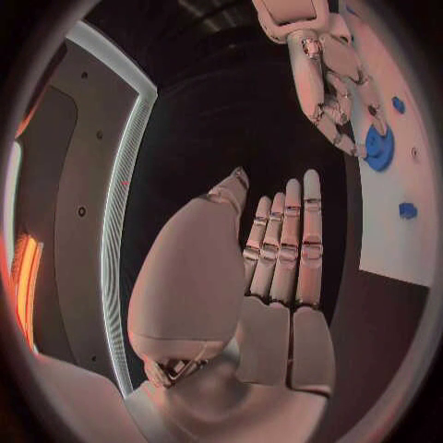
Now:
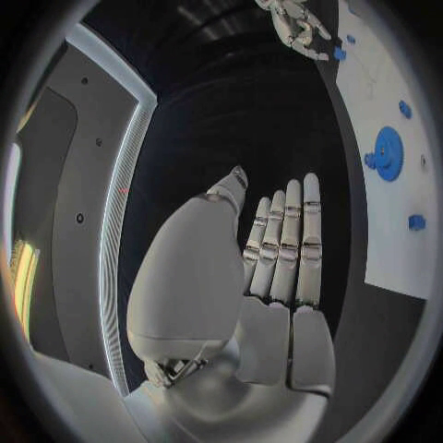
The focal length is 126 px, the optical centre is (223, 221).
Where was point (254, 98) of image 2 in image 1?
[255, 91]
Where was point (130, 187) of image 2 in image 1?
[131, 179]
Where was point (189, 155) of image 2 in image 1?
[190, 147]
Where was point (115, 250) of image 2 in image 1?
[117, 242]
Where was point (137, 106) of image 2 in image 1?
[137, 98]
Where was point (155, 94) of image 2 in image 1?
[155, 86]
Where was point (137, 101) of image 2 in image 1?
[137, 94]
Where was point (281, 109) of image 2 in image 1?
[282, 102]
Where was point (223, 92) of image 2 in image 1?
[224, 85]
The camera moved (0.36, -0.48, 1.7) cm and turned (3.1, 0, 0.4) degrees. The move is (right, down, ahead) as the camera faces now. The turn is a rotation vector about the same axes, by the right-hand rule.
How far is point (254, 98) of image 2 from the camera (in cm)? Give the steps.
In image 1: (255, 91)
Lens distortion: too large to triangulate
Depth: about 64.7 cm
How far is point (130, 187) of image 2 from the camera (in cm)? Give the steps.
In image 1: (131, 179)
Lens distortion: too large to triangulate
Depth: about 102.7 cm
